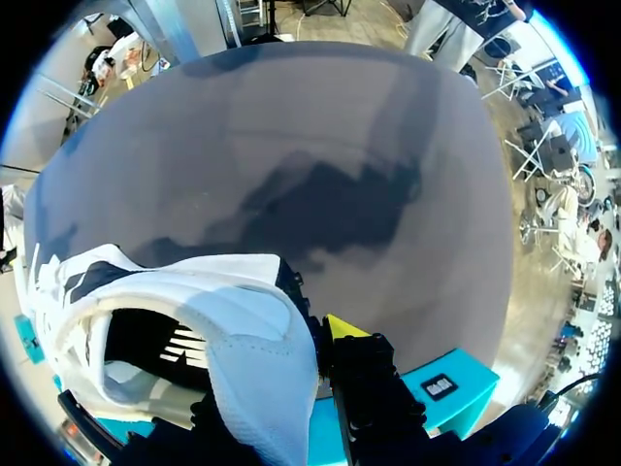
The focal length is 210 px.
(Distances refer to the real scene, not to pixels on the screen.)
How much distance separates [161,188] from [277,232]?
0.186 meters

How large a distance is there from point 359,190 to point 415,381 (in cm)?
34.6

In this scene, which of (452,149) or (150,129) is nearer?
(150,129)

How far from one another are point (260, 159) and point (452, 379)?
479 mm

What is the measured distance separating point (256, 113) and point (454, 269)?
0.409 m

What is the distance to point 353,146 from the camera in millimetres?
265

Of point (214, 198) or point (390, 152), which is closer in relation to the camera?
point (214, 198)

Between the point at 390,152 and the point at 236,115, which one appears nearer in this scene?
the point at 236,115

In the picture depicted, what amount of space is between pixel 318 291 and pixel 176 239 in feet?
0.692

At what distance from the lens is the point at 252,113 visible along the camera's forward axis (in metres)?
0.247

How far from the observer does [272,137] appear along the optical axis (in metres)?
0.252

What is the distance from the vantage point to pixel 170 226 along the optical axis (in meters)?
0.241

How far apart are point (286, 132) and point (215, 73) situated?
182 millimetres

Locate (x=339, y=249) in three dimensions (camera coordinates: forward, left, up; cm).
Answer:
(26.8, -4.0, -1.6)

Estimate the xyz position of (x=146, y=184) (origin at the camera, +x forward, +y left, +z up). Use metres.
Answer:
(0.232, 0.248, 0.080)

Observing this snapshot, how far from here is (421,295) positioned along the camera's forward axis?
0.943 ft

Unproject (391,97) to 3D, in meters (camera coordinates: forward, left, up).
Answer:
(0.269, -0.140, 0.238)

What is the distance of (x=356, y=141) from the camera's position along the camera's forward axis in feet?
0.870

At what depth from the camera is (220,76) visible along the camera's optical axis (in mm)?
235

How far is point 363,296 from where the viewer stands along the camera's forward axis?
275 millimetres

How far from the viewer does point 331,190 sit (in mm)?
264
